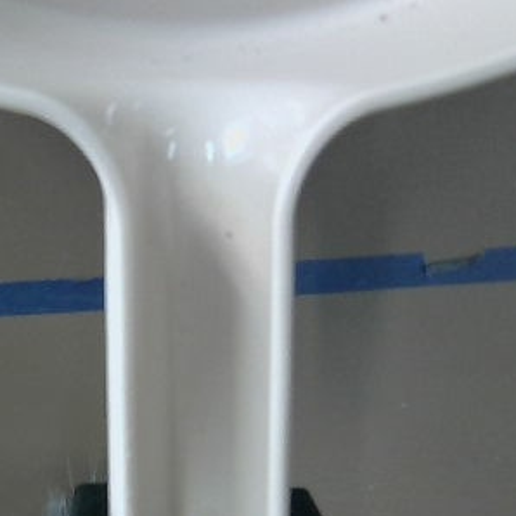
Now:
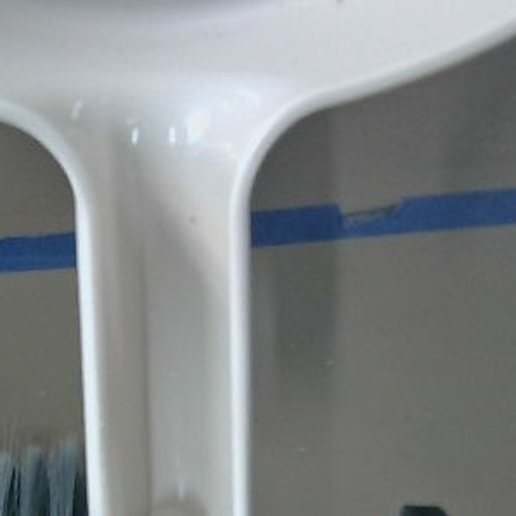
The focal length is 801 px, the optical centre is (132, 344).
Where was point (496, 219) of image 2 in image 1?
out of view
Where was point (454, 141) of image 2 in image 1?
out of view
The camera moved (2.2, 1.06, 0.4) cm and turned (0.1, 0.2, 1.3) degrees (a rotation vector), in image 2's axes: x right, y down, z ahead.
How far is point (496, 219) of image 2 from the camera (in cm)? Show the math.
Match in image 1: out of view, so can't triangulate
Estimated depth ≈ 20.8 cm
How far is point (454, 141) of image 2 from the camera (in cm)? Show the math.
Match in image 1: out of view, so can't triangulate
Estimated depth ≈ 20.0 cm
